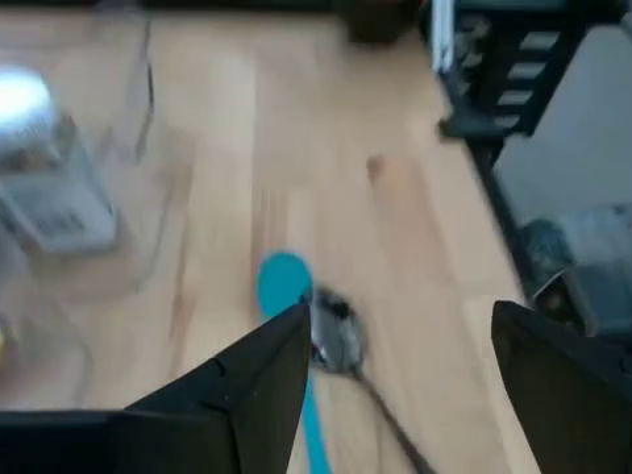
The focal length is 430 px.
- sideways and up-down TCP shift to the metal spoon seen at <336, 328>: 2.4 cm left / 7.9 cm down
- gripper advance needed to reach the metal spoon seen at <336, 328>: 12.4 cm
